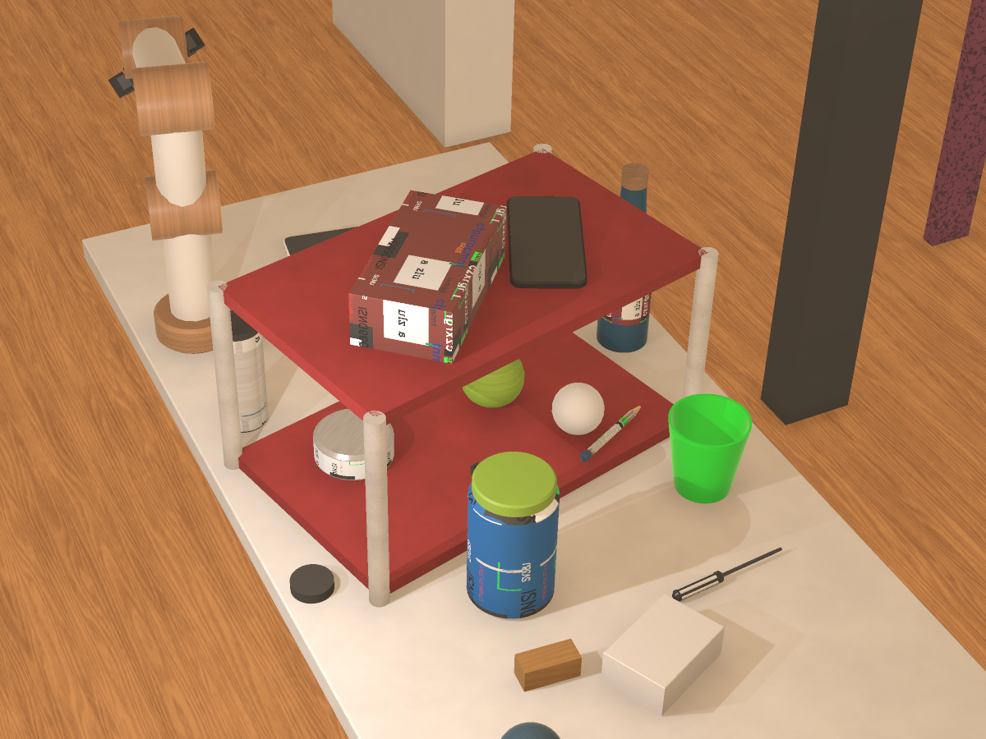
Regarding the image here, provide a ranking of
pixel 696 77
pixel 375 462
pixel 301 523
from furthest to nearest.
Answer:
pixel 696 77, pixel 301 523, pixel 375 462

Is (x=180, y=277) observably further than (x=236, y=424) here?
Yes

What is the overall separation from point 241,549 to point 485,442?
1.244 metres

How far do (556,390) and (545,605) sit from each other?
0.327 metres

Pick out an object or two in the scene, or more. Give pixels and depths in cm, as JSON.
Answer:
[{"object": "screwdriver", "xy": [711, 580], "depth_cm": 177.3}, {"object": "cap", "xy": [311, 584], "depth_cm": 175.7}]

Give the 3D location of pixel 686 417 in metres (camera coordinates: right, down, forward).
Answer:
(0.205, 0.051, 1.885)

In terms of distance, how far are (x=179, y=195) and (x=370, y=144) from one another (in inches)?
87.37

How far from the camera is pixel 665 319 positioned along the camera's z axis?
3.621m

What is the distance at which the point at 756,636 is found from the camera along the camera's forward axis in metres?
1.730

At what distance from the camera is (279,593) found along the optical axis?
1.764 metres

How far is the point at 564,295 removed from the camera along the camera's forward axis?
1769 mm

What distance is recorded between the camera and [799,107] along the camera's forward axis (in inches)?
169.50

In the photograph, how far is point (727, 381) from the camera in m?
3.465

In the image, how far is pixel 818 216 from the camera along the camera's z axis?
3.068 m

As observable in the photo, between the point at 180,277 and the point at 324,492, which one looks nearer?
the point at 324,492

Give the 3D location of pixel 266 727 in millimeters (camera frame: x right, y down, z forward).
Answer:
(-351, 556, 2763)

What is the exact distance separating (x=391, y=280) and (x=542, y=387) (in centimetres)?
37.2

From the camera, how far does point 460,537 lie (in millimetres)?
1808
